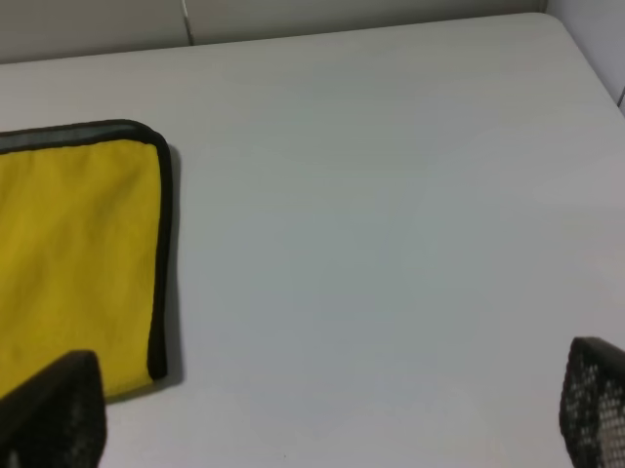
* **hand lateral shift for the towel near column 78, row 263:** 173 millimeters left
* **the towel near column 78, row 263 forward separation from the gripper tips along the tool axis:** 295 millimeters
